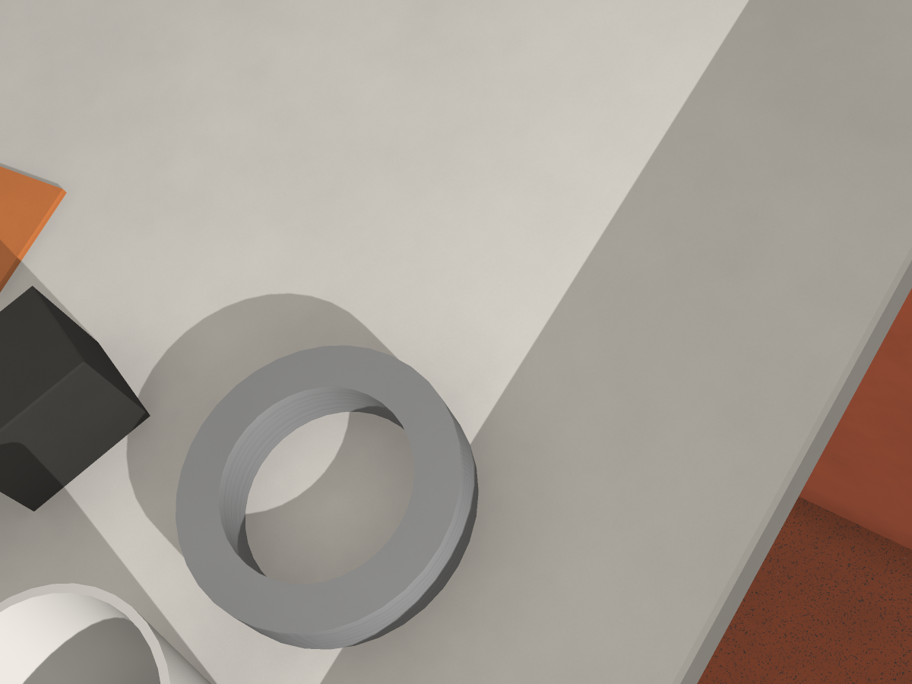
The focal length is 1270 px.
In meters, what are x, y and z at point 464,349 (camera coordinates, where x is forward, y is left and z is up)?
(0.497, -0.003, -0.003)

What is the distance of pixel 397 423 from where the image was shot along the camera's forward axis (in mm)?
487

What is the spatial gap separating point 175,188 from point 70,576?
181 millimetres

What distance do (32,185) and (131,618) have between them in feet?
0.924

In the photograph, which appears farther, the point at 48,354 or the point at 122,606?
the point at 48,354

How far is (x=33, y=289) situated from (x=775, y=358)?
0.943 ft

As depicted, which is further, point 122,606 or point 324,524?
point 324,524

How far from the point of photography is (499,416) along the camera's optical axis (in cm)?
48.0

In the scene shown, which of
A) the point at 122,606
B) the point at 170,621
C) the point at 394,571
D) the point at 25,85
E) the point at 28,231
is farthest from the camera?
the point at 25,85

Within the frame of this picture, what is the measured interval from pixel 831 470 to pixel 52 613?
0.916 metres

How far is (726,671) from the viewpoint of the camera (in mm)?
1250

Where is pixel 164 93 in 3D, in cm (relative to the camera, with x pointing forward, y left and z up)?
(60.3, 13.9, 11.9)

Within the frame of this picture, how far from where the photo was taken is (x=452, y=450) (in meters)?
0.452

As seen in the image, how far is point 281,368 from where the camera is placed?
0.487 m

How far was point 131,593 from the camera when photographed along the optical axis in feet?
1.605

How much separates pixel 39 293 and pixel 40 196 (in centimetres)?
10.5

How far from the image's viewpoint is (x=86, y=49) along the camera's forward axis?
631 millimetres

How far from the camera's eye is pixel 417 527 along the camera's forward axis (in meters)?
0.443

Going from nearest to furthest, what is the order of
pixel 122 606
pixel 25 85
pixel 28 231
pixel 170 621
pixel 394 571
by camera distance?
pixel 122 606 < pixel 394 571 < pixel 170 621 < pixel 28 231 < pixel 25 85

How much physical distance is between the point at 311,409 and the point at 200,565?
0.075 m

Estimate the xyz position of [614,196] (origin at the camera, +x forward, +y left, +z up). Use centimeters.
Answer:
(51.0, -6.4, 5.9)

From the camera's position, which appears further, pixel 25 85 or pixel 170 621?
pixel 25 85

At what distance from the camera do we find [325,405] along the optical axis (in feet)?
1.617
